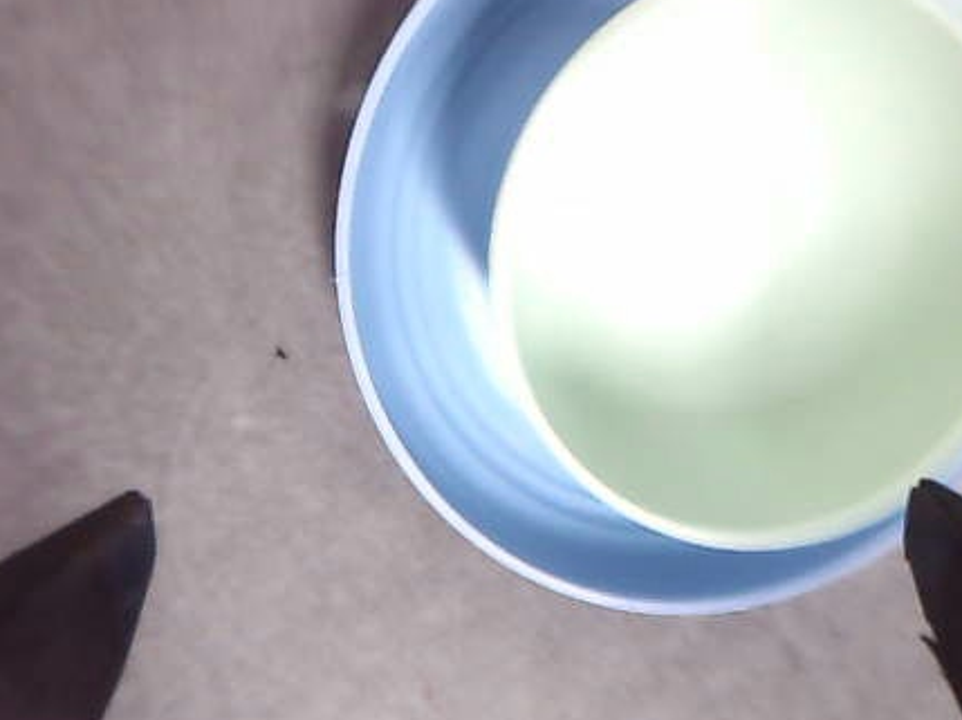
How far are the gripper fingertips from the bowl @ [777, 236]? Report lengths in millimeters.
Roughly 186 millimeters
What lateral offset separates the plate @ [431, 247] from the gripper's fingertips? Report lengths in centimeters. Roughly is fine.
Left by 3 centimeters
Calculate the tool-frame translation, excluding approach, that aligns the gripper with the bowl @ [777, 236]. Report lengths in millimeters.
Right by 68 millimeters, then down by 22 millimeters
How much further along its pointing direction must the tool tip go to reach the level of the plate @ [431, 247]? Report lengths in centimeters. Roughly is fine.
Roughly 15 centimeters
